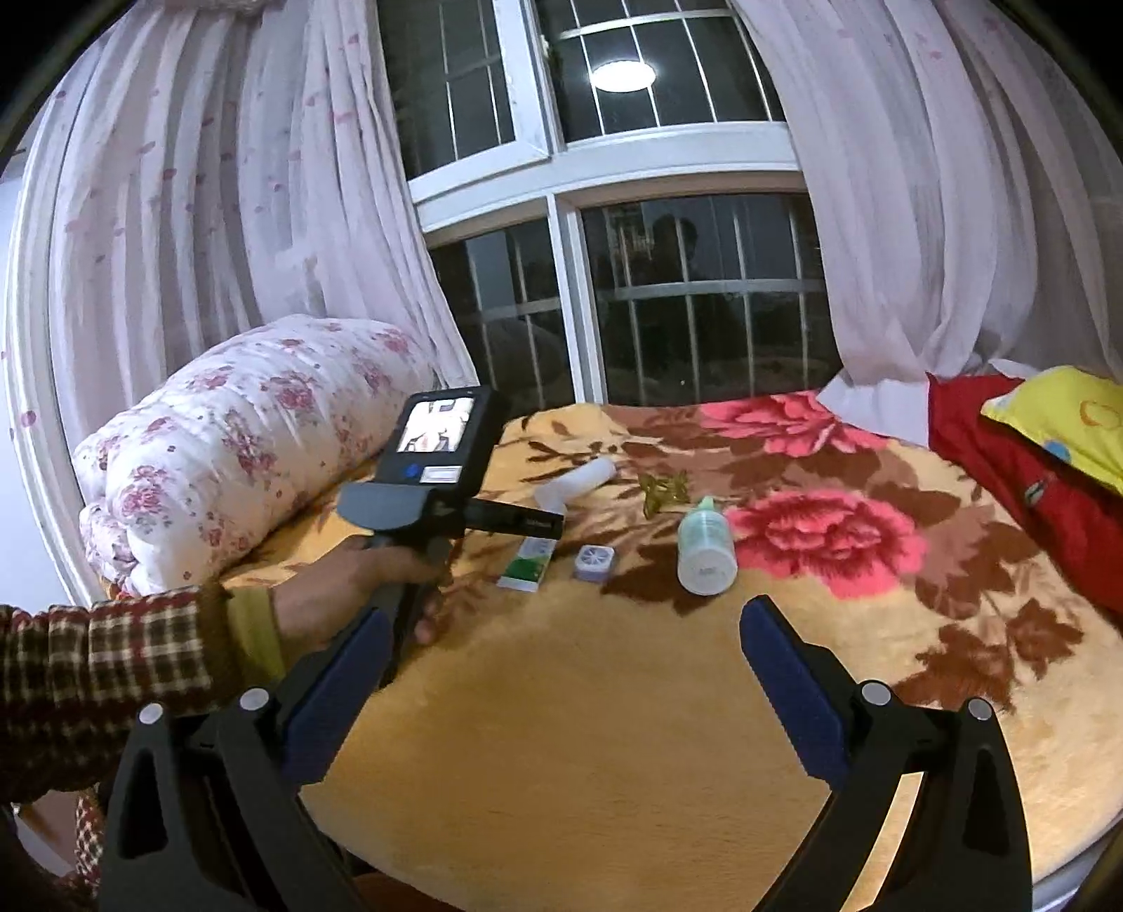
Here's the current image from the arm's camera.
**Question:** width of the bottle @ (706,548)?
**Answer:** About 4.4 cm across.

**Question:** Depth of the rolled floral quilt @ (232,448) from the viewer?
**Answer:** Estimated at 40.3 cm.

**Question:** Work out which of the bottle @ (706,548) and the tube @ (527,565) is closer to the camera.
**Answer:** The bottle is nearer.

